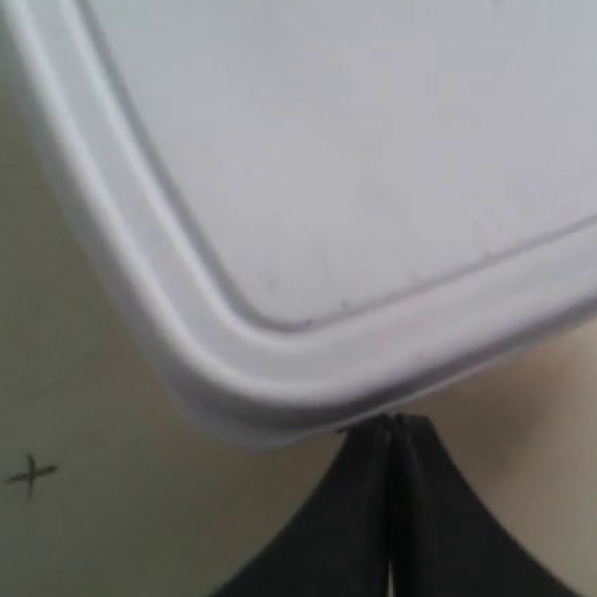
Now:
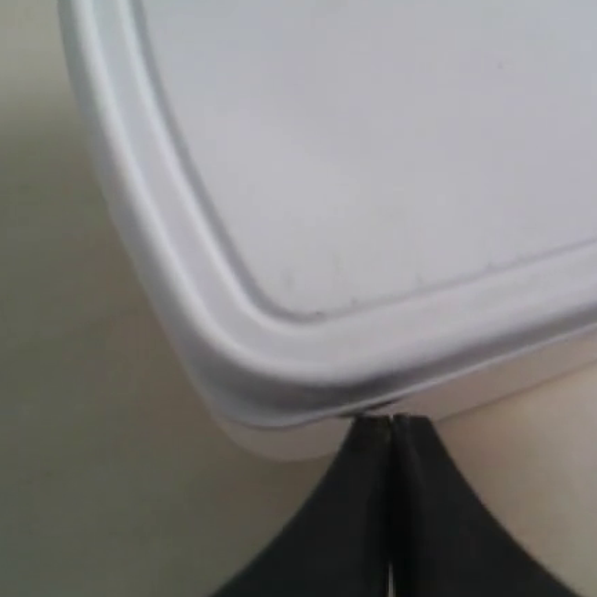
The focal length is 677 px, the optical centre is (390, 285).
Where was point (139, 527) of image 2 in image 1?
out of view
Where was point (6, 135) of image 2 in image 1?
out of view
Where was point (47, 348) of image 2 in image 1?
out of view
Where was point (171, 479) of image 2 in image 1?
out of view
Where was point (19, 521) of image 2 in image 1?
out of view
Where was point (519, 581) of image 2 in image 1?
on the gripper
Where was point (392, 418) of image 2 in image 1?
on the gripper
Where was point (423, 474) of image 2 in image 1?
on the gripper
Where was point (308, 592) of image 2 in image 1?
on the gripper
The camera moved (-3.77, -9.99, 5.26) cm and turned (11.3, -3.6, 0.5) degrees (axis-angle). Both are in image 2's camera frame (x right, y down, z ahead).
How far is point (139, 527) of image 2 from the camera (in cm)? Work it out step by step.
In image 1: out of view, so can't triangulate
Depth ≈ 15.1 cm
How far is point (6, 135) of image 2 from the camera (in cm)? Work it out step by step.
In image 1: out of view, so can't triangulate
Depth ≈ 19.6 cm
